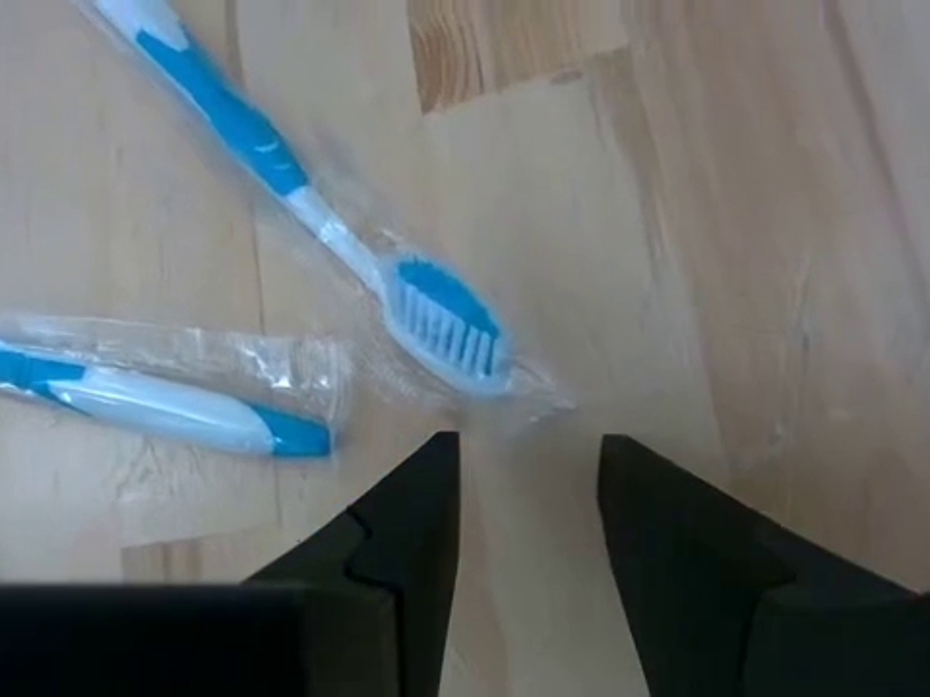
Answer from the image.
Want the handle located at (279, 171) closer to the image centre? Push it from which side, left or right?
1. left 2. right
1
If you faced the camera, which of your ears, left or right, would be nearer to the handle?
1. right 2. left
1
